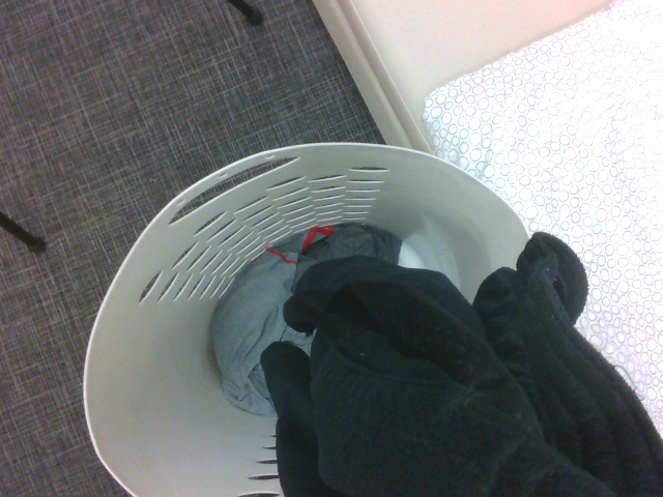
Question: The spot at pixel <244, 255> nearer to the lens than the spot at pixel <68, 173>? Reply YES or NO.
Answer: YES.

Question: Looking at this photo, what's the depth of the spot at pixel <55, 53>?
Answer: 50.2 inches.

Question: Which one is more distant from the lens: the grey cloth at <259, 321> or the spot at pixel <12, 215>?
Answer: The spot at pixel <12, 215>.

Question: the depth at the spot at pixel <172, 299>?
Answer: 32.3 inches.

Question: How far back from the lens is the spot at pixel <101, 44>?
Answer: 50.1 inches.

